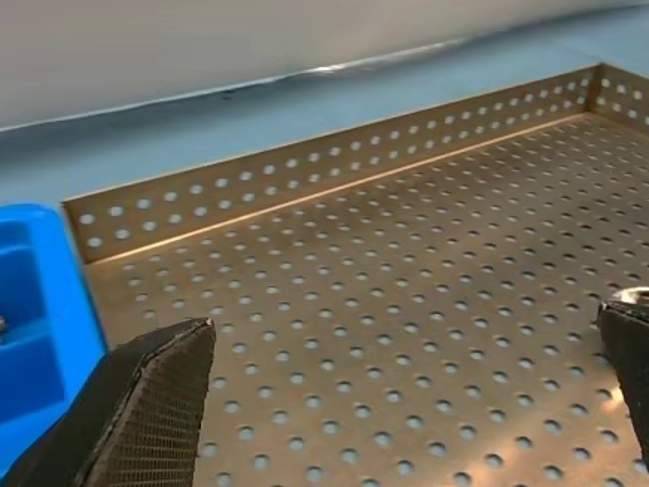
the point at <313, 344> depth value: 31.4 centimeters
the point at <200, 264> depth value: 37.0 centimeters
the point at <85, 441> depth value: 6.6 centimeters
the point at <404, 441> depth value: 26.2 centimeters
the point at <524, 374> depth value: 28.9 centimeters
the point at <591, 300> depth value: 33.1 centimeters
